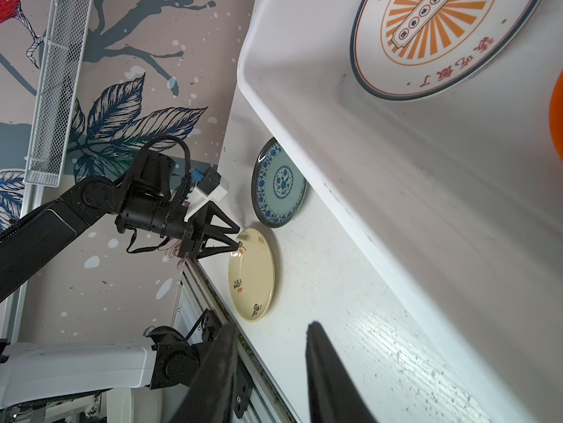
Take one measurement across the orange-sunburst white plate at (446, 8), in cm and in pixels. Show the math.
True span ~ 17.1 cm
Edge pixels: (353, 26), (522, 26)
Apparent span = 522 - 353 = 169 px
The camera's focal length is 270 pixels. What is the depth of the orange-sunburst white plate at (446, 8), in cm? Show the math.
Distance from the camera = focal length * true span / apparent span = 270 * 17.1 / 169 = 27.3 cm
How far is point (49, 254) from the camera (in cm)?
38.0
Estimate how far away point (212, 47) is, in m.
0.685
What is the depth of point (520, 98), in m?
0.217
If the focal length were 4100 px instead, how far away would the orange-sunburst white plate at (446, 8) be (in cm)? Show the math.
Distance from the camera = focal length * true span / apparent span = 4100 * 17.1 / 169 = 414.9 cm
